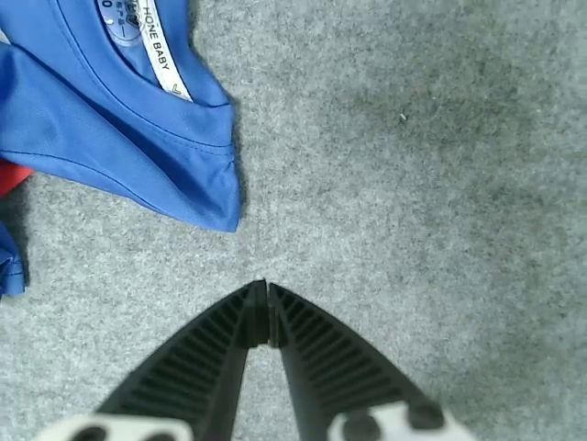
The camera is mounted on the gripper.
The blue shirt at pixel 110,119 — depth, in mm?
The depth is 209 millimeters.

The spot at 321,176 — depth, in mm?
The depth is 220 millimeters.

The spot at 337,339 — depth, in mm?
The depth is 102 millimeters.

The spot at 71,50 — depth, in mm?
The depth is 192 millimeters.

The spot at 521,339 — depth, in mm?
The depth is 236 millimeters.

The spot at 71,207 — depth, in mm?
The depth is 231 millimeters.

